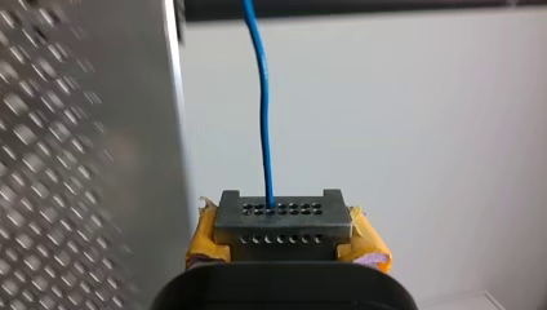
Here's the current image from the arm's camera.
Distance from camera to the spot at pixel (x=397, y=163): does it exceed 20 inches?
yes
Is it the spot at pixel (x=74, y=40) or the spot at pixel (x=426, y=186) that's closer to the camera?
the spot at pixel (x=74, y=40)
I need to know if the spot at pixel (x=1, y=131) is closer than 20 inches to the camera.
yes
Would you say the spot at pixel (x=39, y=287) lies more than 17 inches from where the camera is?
no
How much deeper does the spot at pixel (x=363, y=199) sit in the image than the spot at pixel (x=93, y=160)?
35.7 inches
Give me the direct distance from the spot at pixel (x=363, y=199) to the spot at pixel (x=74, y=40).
40.4 inches
